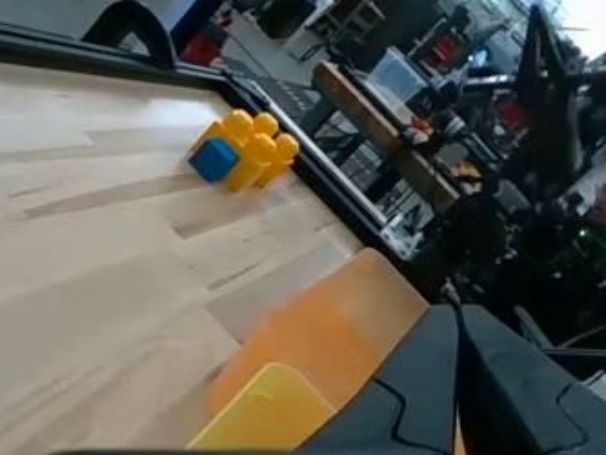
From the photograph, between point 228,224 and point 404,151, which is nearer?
point 228,224

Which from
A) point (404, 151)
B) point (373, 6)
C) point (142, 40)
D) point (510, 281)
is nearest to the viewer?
point (142, 40)

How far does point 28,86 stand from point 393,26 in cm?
451.7

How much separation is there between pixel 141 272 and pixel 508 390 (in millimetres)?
358

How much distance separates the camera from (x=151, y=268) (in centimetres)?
41.5

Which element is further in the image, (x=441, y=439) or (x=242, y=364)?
(x=242, y=364)

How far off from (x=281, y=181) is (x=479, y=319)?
2.068 feet

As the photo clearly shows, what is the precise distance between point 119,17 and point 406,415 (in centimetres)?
68.6

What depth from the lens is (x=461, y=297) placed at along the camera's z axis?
777 millimetres

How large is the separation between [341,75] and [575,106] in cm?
135.0

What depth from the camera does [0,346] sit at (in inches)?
11.55

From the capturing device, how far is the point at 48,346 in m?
0.31

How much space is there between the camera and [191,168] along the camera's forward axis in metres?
0.57

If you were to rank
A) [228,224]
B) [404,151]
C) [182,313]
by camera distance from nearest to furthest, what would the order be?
[182,313], [228,224], [404,151]

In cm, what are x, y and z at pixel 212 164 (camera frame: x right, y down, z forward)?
(-8.1, -5.8, 57.1)

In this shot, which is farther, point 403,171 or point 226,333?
point 403,171

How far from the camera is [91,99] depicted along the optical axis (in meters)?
0.53

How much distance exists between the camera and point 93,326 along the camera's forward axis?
1.115 ft

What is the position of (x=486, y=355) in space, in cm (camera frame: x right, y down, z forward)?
(2.6, 1.8, 8.0)

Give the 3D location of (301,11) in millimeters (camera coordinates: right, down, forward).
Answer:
(2, -1732, 4820)

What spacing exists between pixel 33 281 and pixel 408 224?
0.64 metres

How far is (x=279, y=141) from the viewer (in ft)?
2.05

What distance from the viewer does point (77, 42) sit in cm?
56.0
